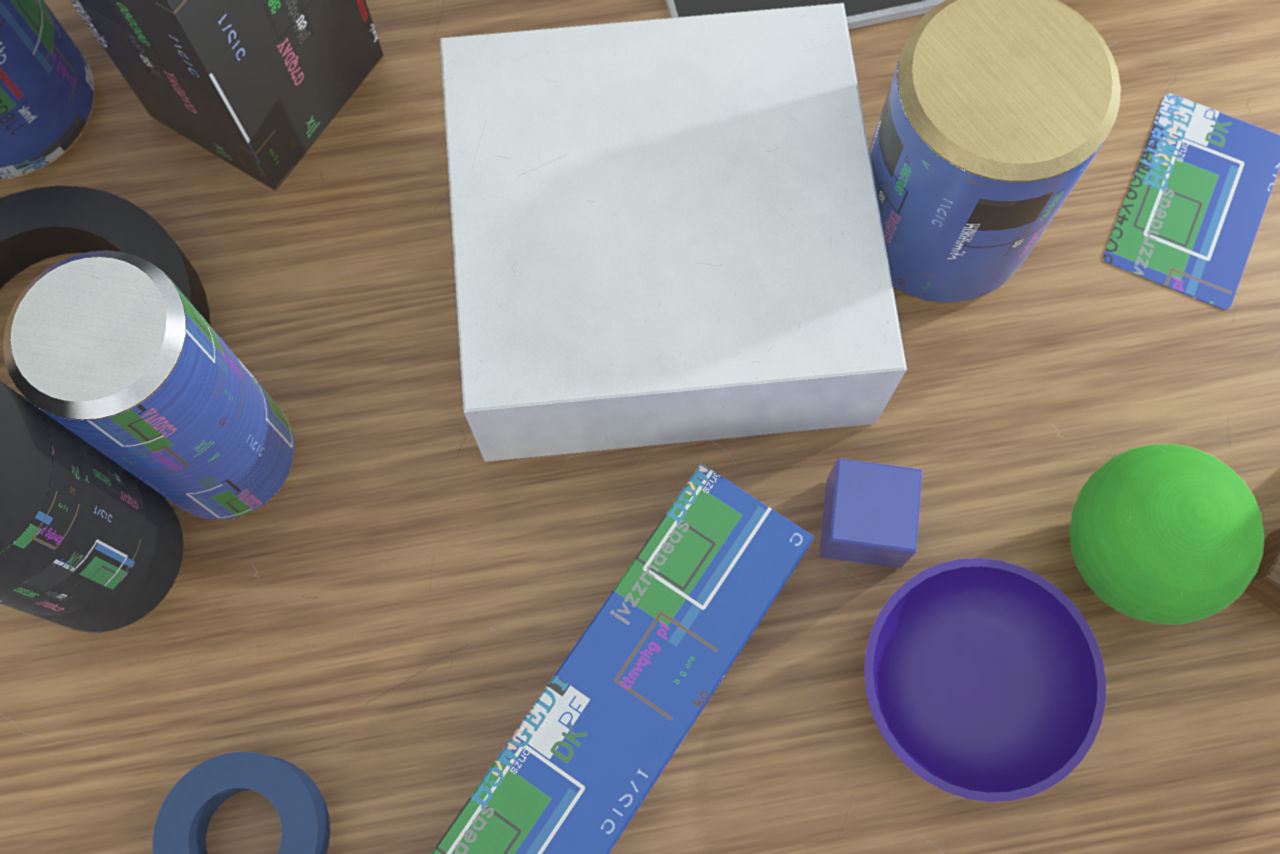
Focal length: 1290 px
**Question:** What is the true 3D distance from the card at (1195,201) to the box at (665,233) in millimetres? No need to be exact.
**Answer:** I get 234 millimeters.

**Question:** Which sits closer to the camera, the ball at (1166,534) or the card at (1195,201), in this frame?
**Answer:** The ball is nearer the lens.

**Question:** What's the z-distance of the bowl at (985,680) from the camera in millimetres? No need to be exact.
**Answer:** Close to 473 millimeters.

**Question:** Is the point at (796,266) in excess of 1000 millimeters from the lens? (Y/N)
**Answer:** N

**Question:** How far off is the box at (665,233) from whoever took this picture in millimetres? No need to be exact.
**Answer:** Approximately 462 millimeters.

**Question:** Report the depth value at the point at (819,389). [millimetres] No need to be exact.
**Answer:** Roughly 458 millimeters from the viewpoint.

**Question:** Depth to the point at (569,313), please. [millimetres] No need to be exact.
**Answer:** Its depth is about 452 millimeters.

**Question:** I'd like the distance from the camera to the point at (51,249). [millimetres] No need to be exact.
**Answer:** The point at (51,249) sits about 523 millimeters away.

